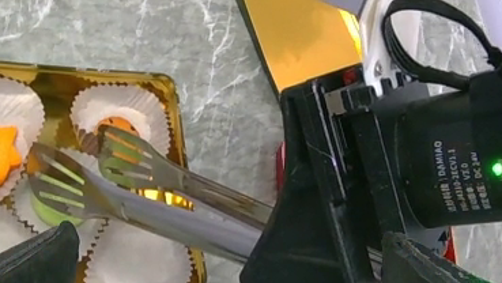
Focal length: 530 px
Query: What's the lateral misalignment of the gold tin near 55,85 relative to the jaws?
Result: Just about 5.4 inches to the left.
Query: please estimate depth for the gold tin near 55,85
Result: Its depth is about 15.3 inches.
